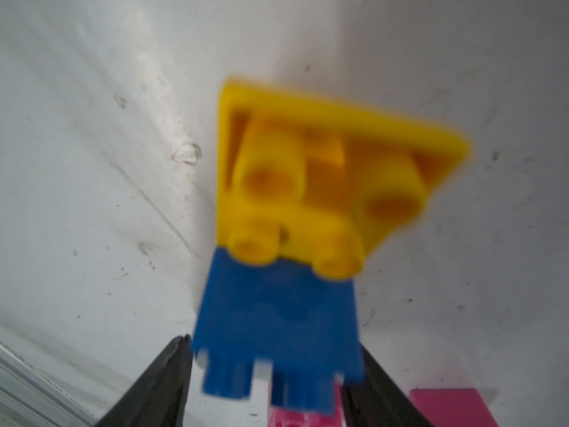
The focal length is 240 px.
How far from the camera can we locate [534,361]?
11.6 cm

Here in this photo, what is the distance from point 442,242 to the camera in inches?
3.19

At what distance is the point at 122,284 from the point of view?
0.292ft

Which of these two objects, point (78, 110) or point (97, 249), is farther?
point (97, 249)

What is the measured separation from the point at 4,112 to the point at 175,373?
8.6 cm

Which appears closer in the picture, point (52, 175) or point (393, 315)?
point (52, 175)

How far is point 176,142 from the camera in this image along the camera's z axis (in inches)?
2.43

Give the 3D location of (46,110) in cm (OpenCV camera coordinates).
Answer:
(-6.2, -2.5, 5.6)

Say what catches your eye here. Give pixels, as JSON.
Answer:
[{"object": "blue brick", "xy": [277, 314]}, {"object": "long yellow brick", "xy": [318, 177]}]

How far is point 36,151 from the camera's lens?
61 millimetres

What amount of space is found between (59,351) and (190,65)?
0.493 ft

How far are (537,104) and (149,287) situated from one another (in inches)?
4.94

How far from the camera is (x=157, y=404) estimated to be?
2.62 inches

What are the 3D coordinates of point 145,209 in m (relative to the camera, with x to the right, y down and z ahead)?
(-0.044, -0.001, 0.072)

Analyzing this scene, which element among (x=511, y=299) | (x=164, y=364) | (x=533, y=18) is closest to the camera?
(x=533, y=18)

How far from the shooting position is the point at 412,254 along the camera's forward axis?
83 millimetres

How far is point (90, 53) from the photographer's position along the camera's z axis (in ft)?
0.166

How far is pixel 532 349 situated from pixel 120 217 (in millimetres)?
170
